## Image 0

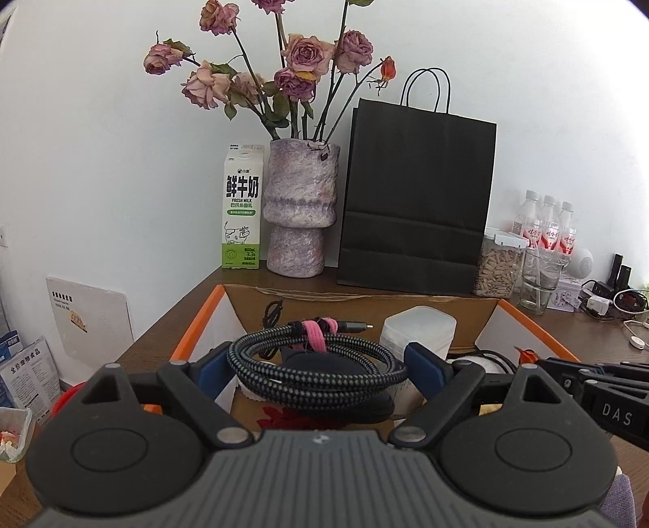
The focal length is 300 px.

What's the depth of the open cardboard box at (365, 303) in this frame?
About 0.319 metres
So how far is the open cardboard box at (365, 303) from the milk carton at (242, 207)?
About 0.326 metres
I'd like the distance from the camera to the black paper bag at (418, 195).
About 0.492 metres
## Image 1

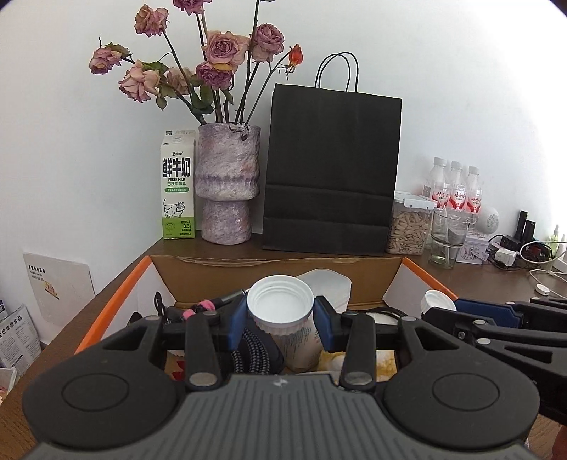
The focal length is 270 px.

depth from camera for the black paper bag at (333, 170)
About 0.491 metres
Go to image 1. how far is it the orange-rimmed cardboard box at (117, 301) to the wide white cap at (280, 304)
About 0.152 metres
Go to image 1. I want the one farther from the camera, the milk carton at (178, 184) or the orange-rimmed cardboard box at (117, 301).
The milk carton
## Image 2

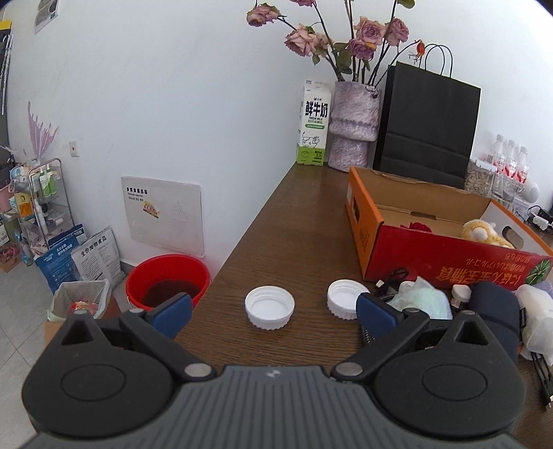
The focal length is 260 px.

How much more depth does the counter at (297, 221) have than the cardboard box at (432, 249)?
About 0.153 metres
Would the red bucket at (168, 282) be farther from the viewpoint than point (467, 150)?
Yes
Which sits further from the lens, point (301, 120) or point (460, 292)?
Point (301, 120)
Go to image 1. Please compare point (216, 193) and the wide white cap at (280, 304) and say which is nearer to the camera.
The wide white cap at (280, 304)
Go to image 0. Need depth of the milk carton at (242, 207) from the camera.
About 0.535 metres
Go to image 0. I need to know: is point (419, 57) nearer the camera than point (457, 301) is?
No
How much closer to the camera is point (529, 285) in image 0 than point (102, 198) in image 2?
0.615 metres
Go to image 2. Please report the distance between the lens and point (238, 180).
About 0.879 metres
